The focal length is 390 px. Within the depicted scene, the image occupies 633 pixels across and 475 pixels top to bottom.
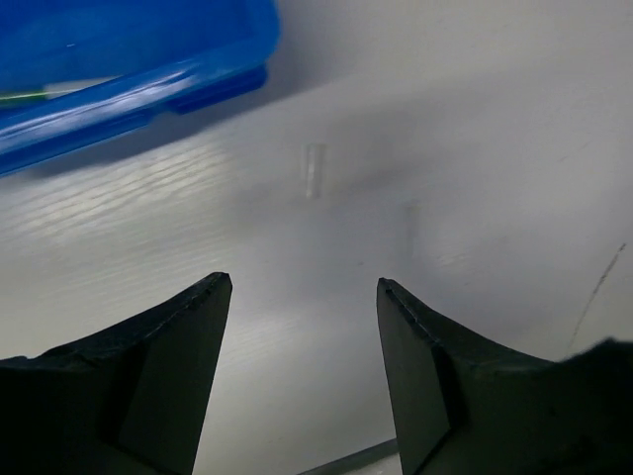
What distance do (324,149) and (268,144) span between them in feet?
0.112

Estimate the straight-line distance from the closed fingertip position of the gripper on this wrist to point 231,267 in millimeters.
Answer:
105

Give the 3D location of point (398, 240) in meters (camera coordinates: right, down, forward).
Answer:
(0.053, 0.000, 0.253)

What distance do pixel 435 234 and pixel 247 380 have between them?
158mm

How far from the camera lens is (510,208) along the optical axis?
258 millimetres

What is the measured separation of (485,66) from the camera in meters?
0.239

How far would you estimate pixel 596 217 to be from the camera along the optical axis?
0.267m

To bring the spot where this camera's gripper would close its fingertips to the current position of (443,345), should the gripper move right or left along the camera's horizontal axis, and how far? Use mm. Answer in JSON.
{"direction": "right", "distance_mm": 32}

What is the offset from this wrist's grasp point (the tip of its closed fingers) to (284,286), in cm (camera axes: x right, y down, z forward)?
(-1.5, 1.3, 10.0)

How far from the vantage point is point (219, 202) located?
23.5 cm

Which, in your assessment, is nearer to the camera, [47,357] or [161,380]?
[47,357]

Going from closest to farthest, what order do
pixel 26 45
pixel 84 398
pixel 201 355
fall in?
pixel 84 398
pixel 201 355
pixel 26 45

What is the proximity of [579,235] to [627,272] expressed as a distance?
5.2 centimetres

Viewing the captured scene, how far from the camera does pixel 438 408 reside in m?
0.076

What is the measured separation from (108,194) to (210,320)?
142 millimetres

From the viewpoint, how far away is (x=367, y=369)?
0.880 feet

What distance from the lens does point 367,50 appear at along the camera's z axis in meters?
0.229

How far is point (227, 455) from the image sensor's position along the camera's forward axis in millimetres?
268

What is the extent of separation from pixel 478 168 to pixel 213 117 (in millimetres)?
169

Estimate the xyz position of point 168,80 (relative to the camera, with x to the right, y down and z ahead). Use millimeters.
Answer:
(-55, -59, 142)

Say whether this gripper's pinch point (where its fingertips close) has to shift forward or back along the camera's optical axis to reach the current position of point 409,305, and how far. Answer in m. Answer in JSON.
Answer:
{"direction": "back", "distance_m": 0.040}

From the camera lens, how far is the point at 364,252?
0.826ft

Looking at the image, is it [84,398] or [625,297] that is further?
[625,297]

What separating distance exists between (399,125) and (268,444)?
0.763 feet

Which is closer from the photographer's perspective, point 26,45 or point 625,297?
point 26,45

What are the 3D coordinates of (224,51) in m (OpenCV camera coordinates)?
(-0.034, -0.070, 0.143)

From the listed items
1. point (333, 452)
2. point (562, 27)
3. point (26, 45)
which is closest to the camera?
point (26, 45)
